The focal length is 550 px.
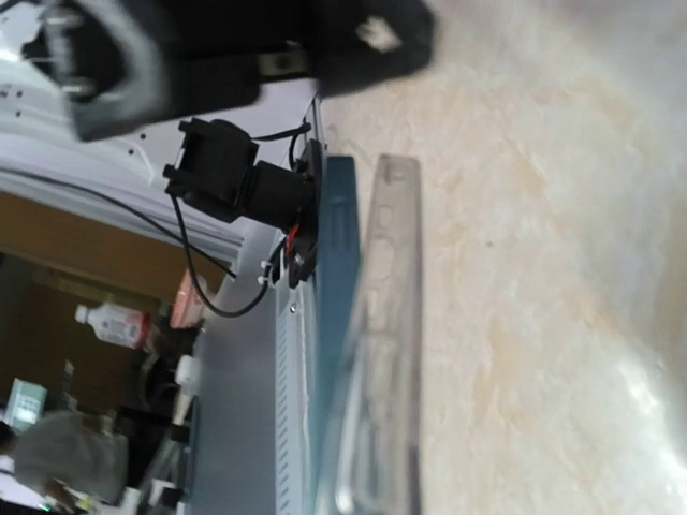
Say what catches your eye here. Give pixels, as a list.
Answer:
- clear case wall (389, 322)

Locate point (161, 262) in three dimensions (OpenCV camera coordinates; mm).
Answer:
(-550, 13, 1658)

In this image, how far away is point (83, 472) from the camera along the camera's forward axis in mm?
2502

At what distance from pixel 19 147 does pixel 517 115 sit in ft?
2.379

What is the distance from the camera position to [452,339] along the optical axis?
0.275m

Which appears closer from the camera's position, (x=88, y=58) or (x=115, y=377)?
(x=88, y=58)

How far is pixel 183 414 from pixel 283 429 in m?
0.478

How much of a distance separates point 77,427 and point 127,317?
6.679 ft

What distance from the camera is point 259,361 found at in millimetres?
573

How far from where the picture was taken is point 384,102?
1.537ft

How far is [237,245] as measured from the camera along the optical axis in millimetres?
875

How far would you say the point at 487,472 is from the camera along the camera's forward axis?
21.9 centimetres

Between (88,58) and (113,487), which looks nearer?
(88,58)

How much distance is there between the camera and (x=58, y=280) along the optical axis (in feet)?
18.490

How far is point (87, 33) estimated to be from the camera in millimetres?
144

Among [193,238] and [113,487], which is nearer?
[193,238]

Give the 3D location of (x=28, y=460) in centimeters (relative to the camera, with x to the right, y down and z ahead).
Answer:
(-149.1, 97.6, 233.5)

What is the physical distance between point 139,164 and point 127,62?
0.346 metres
